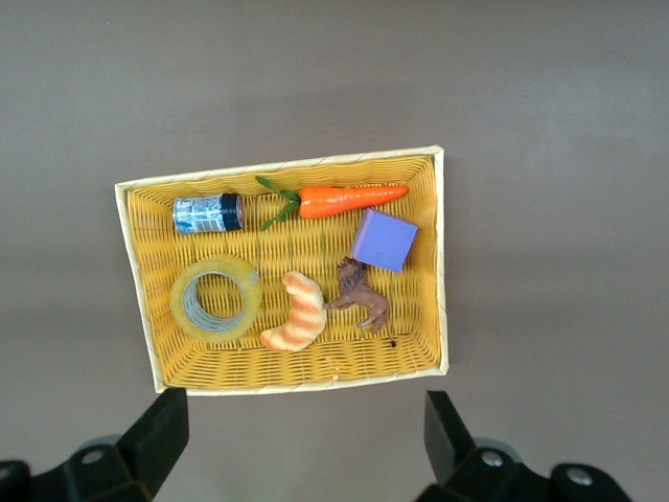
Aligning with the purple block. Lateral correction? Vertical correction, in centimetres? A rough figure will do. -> Aiming the tool tip at the purple block without moving forward requires 7 cm to the right and 4 cm up.
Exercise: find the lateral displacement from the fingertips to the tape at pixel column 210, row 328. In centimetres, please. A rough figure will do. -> The lateral move that lines the hand up with the tape at pixel column 210, row 328 is 15 cm to the left.
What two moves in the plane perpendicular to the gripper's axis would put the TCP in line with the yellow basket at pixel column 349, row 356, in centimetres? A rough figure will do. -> To line the gripper up with the yellow basket at pixel column 349, row 356 in its own frame, it should move 3 cm to the right and 13 cm down.
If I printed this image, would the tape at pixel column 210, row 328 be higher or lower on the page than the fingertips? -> In the image, the tape at pixel column 210, row 328 appears higher than the fingertips.
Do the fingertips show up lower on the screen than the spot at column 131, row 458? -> No.
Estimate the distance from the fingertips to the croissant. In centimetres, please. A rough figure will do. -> The separation between the fingertips and the croissant measures 37 cm.
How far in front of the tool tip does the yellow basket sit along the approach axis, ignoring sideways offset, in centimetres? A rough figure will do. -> Moving straight along its axis, the tool tip reaches the level of the yellow basket after 38 cm.
